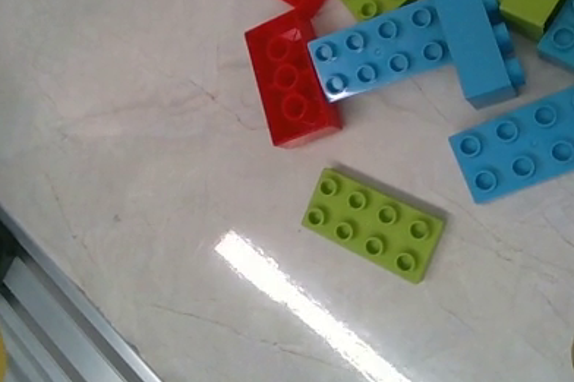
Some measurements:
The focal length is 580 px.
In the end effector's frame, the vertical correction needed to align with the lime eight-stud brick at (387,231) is 9.4cm down.
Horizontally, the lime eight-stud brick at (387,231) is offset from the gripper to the right.
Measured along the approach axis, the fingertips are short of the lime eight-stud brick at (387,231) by 15.0cm.
